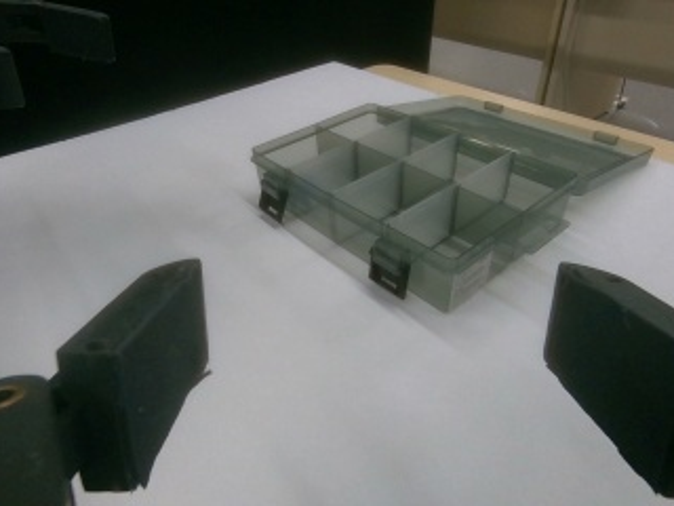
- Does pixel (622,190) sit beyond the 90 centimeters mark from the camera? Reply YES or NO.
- NO
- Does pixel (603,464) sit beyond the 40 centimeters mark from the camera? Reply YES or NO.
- NO
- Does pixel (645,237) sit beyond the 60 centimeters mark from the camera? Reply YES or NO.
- NO
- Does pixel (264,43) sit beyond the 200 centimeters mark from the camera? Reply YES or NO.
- NO
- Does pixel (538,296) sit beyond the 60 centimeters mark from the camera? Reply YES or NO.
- NO
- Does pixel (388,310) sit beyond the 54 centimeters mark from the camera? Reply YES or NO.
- NO
